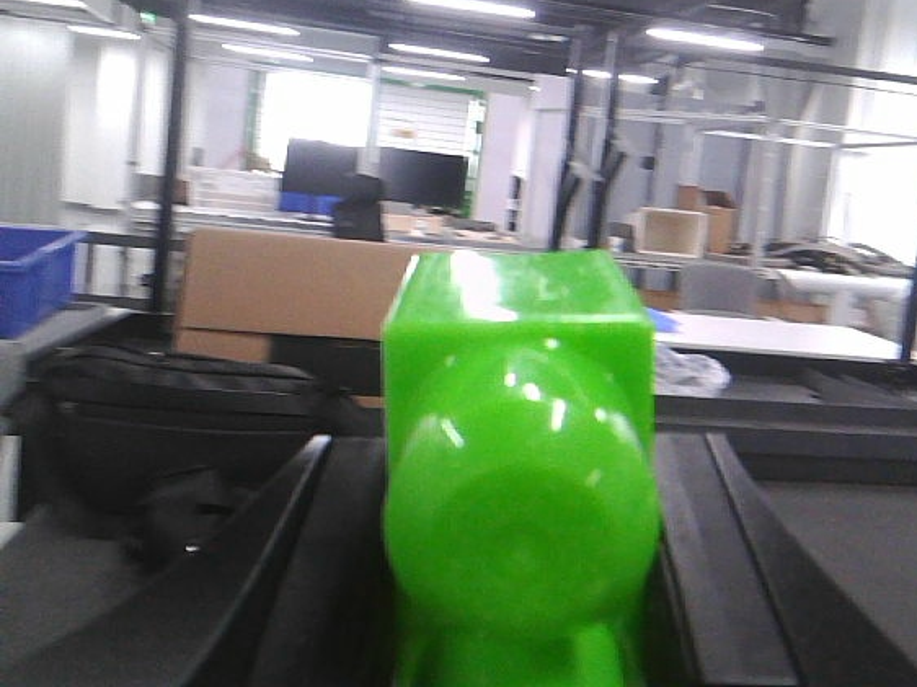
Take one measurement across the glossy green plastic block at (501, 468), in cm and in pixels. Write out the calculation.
Real size: about 2.9 cm
Opposite edges: (386, 470), (652, 467)
Size in the image = sqrt((652 - 386)^2 + (470 - 467)^2) = 266 px
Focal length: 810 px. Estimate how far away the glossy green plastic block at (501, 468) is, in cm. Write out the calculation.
Distance = focal length * real size / size in the image = 810 * 2.9 / 266 = 8.8 cm
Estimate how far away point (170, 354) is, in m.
0.914
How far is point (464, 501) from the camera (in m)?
0.081
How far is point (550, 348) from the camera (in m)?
0.091
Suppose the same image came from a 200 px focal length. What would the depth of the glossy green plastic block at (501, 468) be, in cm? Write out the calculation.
Distance = focal length * real size / size in the image = 200 * 2.9 / 266 = 2.2 cm
